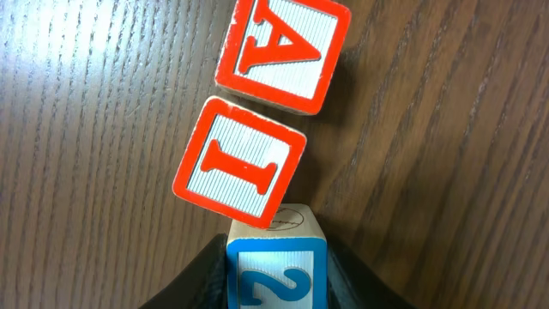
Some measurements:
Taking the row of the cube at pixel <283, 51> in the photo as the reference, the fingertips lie below it.
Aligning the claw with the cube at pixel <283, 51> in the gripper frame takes 0 cm right and 6 cm up.
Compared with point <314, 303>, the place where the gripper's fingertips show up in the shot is higher.
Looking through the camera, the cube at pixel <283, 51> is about 7 cm away.
